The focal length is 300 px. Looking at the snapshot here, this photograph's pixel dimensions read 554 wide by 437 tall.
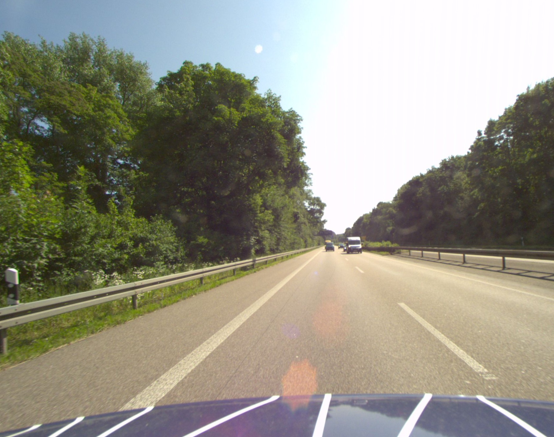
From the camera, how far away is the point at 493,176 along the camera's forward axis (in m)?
36.2

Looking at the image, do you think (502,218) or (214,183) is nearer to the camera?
(214,183)

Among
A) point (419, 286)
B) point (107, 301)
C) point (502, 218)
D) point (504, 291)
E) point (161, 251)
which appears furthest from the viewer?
point (502, 218)

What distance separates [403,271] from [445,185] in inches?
1817

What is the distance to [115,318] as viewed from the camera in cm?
800

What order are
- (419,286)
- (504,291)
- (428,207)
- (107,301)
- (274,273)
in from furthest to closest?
(428,207) → (274,273) → (419,286) → (504,291) → (107,301)

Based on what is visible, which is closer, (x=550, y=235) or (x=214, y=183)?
(x=214, y=183)

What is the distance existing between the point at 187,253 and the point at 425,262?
600 inches

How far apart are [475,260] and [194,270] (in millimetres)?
16162

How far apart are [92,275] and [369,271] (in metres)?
12.2

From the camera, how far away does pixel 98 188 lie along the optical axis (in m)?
39.6

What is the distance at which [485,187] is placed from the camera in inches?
1406

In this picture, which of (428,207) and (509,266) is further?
(428,207)

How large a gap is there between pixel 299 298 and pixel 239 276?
8.05 m

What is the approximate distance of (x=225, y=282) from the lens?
1358 cm

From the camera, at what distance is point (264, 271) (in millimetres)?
18761

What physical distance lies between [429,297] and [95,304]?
336 inches

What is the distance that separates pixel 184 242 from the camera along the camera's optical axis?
14961 mm

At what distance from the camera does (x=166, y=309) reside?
8563 millimetres

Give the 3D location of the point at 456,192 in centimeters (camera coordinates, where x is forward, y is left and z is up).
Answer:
(4914, -3238, 471)

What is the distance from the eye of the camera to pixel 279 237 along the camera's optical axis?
34.8 m

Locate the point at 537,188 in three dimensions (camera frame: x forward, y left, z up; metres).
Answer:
(34.11, -34.18, 4.10)

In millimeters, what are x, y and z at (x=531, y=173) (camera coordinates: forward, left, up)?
(34033, -33106, 6089)
